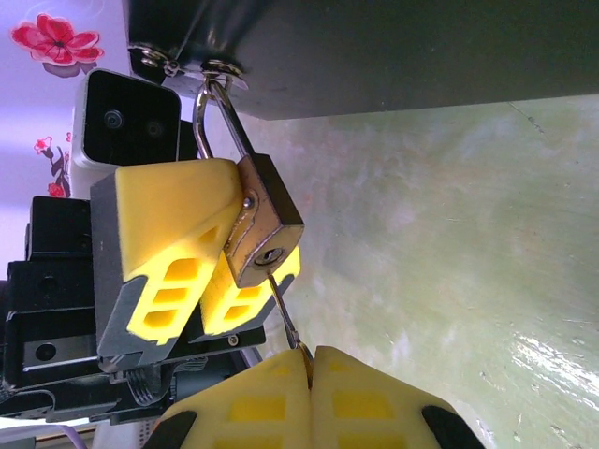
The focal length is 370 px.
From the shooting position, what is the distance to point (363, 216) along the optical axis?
187mm

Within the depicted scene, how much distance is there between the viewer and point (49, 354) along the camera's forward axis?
0.419ft

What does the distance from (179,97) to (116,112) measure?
0.03 m

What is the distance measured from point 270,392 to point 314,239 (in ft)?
0.56

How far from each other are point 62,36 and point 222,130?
0.33 m

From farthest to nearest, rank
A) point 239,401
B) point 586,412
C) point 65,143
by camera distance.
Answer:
point 65,143 → point 586,412 → point 239,401

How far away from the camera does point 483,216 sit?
0.400ft

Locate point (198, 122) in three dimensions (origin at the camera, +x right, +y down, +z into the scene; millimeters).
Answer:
(-37, -37, 131)

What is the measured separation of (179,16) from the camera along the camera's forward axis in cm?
8.7

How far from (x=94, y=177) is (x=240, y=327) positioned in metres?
0.10

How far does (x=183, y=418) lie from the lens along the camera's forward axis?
61 mm

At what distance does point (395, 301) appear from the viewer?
0.16 metres

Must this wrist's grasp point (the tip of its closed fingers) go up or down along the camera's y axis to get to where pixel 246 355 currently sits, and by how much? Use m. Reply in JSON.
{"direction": "down", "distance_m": 0.103}

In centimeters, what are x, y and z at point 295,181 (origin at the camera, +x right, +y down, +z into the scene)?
(-0.5, -3.2, 26.8)

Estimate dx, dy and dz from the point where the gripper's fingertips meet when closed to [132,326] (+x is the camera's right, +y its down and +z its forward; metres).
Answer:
(-0.053, -0.005, 0.017)

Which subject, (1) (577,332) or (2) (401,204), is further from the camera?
(2) (401,204)

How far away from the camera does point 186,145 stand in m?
0.18

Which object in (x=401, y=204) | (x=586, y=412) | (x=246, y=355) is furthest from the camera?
(x=246, y=355)

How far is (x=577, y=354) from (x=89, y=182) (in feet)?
0.63

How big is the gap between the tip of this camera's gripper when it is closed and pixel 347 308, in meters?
0.11

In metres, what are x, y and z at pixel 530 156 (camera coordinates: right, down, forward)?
(0.068, -0.020, 0.107)

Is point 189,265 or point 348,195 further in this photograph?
point 348,195

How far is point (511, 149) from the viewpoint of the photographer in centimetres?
11.3

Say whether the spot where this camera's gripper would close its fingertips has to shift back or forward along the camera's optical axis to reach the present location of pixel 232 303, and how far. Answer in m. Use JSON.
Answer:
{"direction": "forward", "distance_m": 0.034}

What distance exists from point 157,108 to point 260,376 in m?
0.14

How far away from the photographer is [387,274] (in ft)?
0.56

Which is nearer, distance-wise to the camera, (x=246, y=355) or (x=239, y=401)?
(x=239, y=401)
